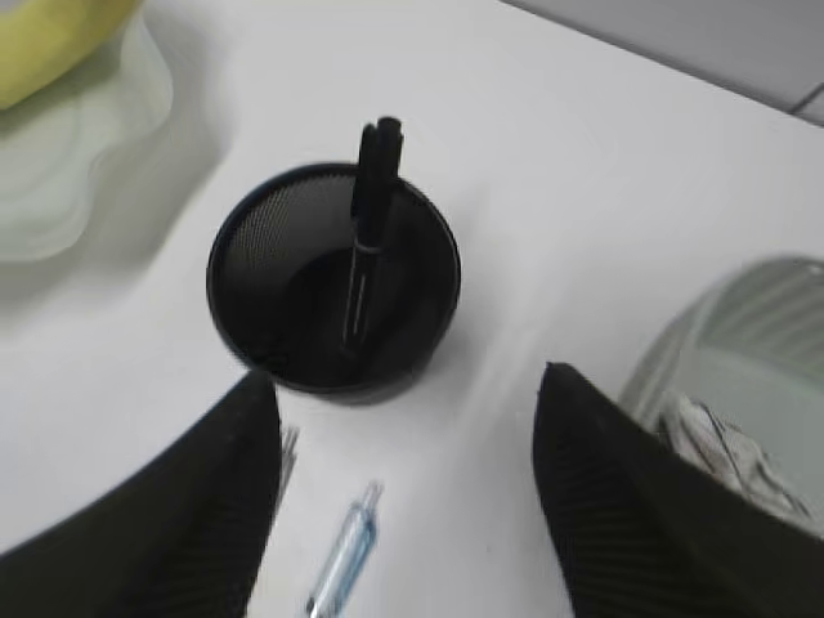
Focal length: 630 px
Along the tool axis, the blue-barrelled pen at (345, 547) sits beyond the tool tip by 0.108 meters.
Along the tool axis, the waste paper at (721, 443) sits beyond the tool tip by 0.110 meters.
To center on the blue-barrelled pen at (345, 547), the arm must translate left.
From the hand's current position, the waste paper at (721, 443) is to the right.
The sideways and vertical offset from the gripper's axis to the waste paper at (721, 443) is 0.131 meters to the right and 0.095 meters down.
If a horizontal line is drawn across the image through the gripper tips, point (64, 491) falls below it.
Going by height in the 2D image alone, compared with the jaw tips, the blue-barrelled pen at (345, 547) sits lower.
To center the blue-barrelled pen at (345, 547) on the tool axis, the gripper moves 0.026 meters to the left and 0.147 meters down.
